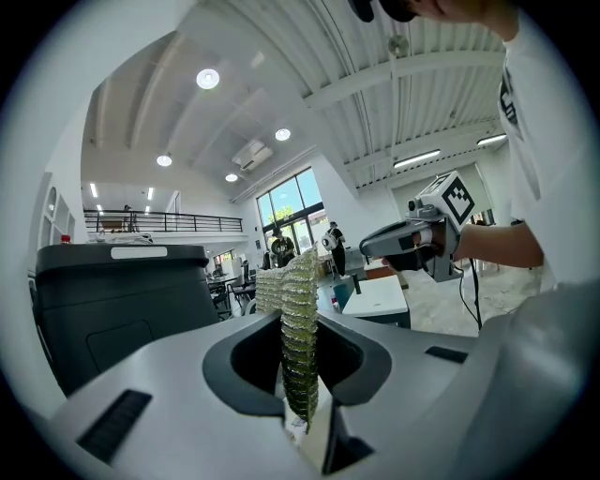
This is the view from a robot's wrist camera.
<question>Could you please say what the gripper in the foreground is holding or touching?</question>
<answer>Greenish, translucent ridged strips</answer>
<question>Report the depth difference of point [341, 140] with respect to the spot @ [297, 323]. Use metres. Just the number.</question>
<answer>1.94</answer>
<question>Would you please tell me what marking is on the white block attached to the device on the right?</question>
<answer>It has a black-and-white square marker pattern, like a fiducial tag.</answer>
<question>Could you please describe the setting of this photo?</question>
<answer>It is a large, bright indoor space with a high white ceiling, big windows and a railed upper level.</answer>
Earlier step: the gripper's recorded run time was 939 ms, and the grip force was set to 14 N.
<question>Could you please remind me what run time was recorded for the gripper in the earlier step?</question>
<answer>The recorded run time was 939 ms.</answer>
